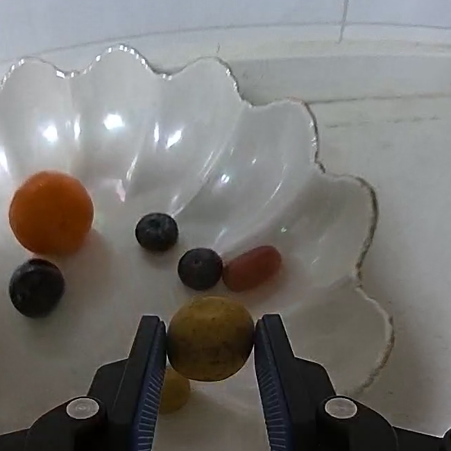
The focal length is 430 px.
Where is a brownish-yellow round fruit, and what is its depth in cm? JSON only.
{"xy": [212, 328], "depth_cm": 11.8}
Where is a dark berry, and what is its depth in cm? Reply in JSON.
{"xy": [35, 281], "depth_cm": 19.1}
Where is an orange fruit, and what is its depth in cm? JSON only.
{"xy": [50, 212], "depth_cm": 20.5}
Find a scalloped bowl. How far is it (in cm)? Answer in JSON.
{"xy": [177, 143], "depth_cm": 24.5}
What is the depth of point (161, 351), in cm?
11.1
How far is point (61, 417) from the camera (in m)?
0.074
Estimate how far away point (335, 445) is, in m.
0.071
